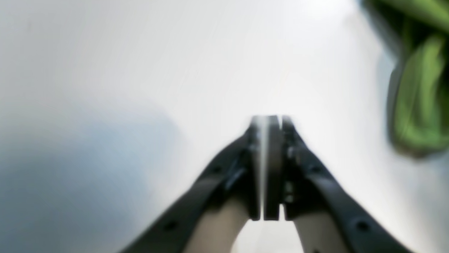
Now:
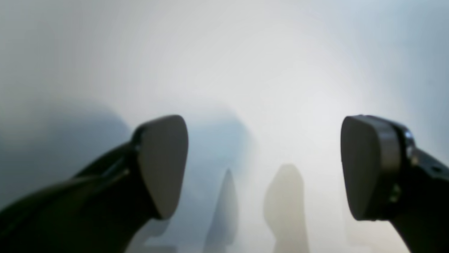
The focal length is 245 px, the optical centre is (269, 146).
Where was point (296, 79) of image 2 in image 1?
[184, 146]
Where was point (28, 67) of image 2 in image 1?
out of view
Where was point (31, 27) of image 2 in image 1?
out of view
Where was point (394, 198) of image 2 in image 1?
on the gripper
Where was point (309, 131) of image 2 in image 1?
hidden
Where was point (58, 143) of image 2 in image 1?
out of view
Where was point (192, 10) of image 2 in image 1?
[71, 65]
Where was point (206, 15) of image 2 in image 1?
[86, 72]
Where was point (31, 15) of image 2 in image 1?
out of view
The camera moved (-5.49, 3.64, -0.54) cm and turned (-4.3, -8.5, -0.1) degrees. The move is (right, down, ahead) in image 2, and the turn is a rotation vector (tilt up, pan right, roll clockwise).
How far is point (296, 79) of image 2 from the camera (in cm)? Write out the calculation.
In image 1: (184, 146)
Lens distortion: small
Without the rotation = (184, 146) rotated by (4.3, 8.5, 0.1) degrees = (223, 128)
Parallax in x = 223 - 296 = -73 px
Pixels from centre = 223 - 269 = -46 px
Depth = (focal length * move right - pixels from centre * move ahead) / parallax = (245 * (-5.49) - (-46) * (-0.54)) / (-73) = (-1345.05 - 24.84) / (-73) = -1369.89 / (-73) = 18.8 cm
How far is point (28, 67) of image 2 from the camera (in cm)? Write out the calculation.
In image 1: out of view, so can't triangulate
Depth: about 19.2 cm
